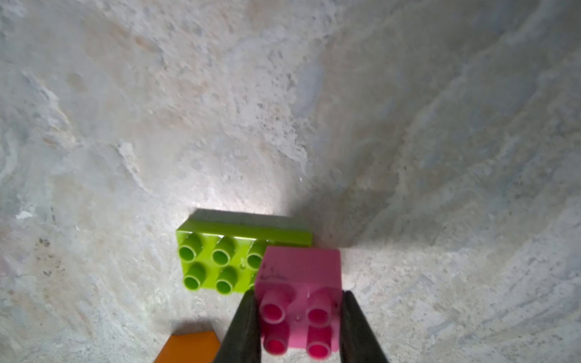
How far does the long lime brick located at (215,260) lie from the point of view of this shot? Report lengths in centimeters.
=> about 10.7 centimeters
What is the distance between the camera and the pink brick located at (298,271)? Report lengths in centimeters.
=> about 8.4 centimeters
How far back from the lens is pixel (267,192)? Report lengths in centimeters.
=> about 11.0 centimeters
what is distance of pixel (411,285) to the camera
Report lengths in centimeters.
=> about 11.6 centimeters
